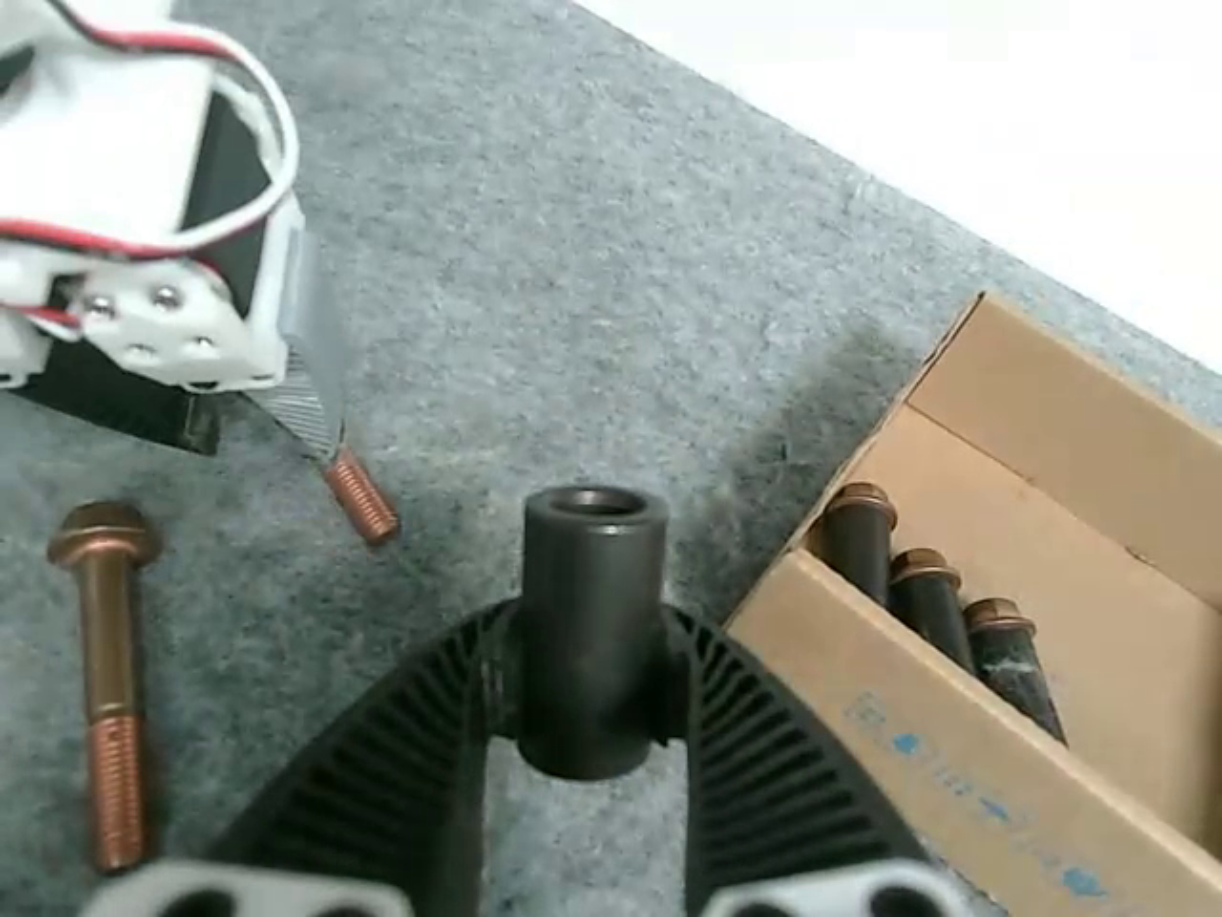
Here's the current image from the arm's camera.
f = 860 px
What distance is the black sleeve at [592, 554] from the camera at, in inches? 4.3 inches
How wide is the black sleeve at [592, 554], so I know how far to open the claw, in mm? 20 millimetres
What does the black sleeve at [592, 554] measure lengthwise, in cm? 4.0 centimetres
